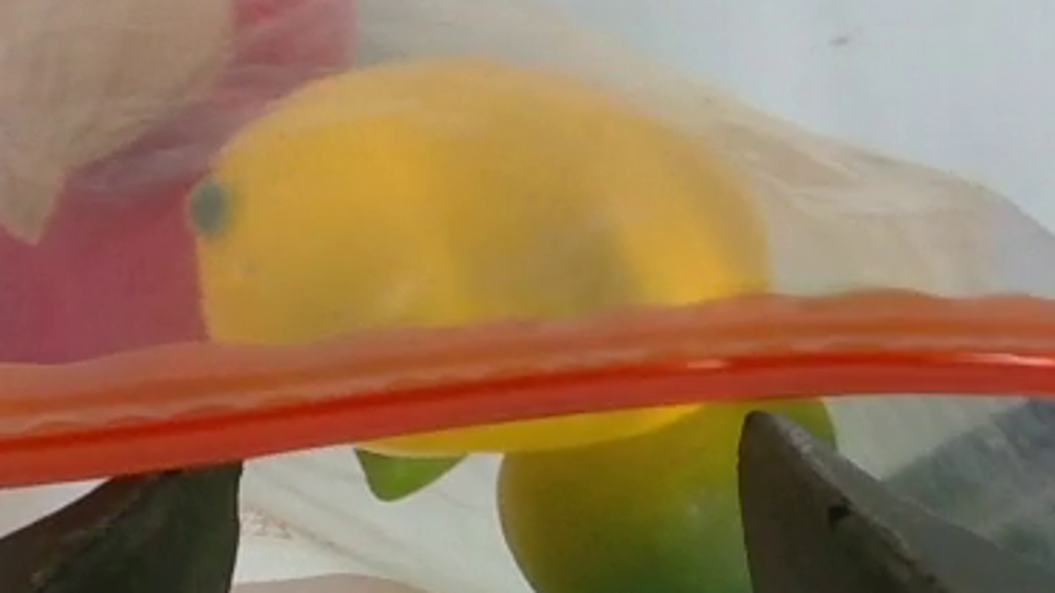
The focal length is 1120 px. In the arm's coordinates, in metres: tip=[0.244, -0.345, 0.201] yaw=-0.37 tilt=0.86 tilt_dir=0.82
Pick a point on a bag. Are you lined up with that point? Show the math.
Bag: pixel (115, 163)
Spot straight below the gripper: (241, 294)
Error right in the image ≈ -0.032 m
Error up in the image ≈ 0.037 m
Image right, in the arm's axes = (cos(yaw), sin(yaw)) = (cos(-0.37), sin(-0.37)) = (0.932, -0.362)
Image up, in the arm's axes = (-sin(yaw), cos(yaw)) = (0.362, 0.932)
Move = error right × image right + error up × image up = -0.032 × (0.932, -0.362) + 0.037 × (0.362, 0.932) = (-0.016, 0.046) m
New position = tip + move = (0.244, -0.345) + (-0.016, 0.046) = (0.228, -0.299) m
Length of the move = √((-0.016)² + 0.046²) = 0.049 m
Lined up (within 0.02 m)? 0.049 ≥ 0.02, so no
